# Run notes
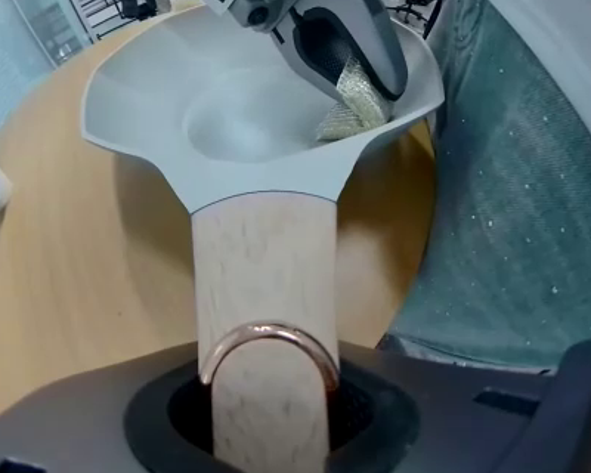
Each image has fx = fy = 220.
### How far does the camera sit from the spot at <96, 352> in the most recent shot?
Close to 5.0 inches.

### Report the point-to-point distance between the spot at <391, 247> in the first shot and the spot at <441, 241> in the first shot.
Roughly 1.6 inches in a straight line.

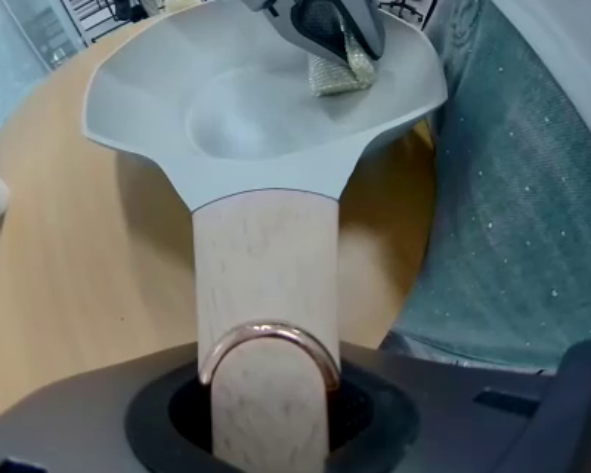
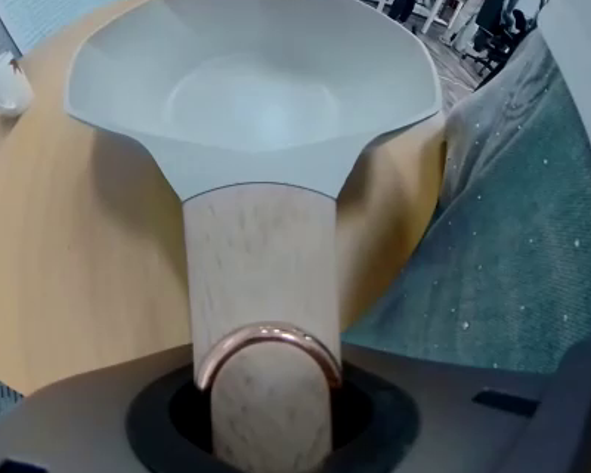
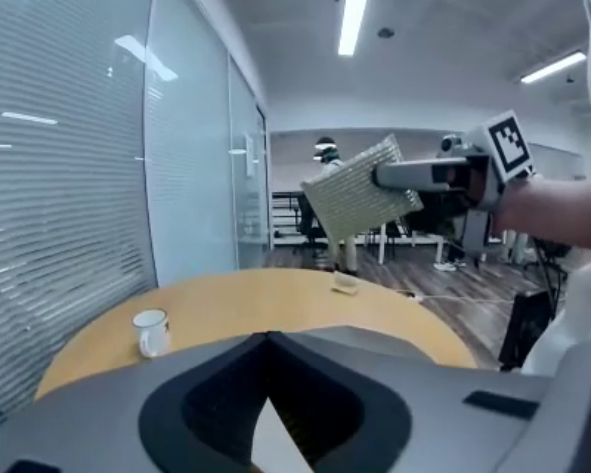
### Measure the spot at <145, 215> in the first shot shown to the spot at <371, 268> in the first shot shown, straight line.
It comes to 7.6 inches.

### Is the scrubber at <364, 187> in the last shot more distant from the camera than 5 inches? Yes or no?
Yes.

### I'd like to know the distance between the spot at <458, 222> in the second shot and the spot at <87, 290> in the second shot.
Estimated: 12.0 inches.

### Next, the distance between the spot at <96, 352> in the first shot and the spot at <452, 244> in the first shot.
About 11.4 inches, straight-line.

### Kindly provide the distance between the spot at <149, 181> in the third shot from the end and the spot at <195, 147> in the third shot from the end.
roughly 2.2 inches

